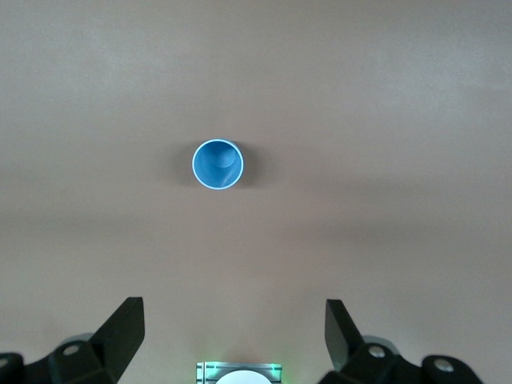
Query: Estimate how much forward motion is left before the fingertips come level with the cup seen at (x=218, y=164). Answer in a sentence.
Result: Ignoring sideways offset, the cup seen at (x=218, y=164) is ahead of the fingertips along the tool axis by 421 mm.
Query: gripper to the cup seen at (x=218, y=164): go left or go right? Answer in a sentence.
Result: The lateral correction needed for the cup seen at (x=218, y=164) is to the left.
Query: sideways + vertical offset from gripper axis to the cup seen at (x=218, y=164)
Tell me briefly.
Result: Shift 60 mm to the left and 65 mm up.
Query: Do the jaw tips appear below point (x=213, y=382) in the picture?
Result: No.
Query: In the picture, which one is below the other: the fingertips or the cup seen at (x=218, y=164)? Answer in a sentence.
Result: The fingertips appear below the cup seen at (x=218, y=164) in the picture.
